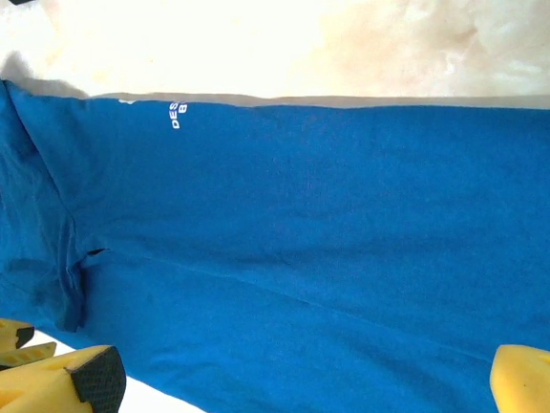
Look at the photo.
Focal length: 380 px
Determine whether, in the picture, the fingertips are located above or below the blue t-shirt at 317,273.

below

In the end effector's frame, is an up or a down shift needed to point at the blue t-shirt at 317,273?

down

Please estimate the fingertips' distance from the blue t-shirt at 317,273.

0.133 meters

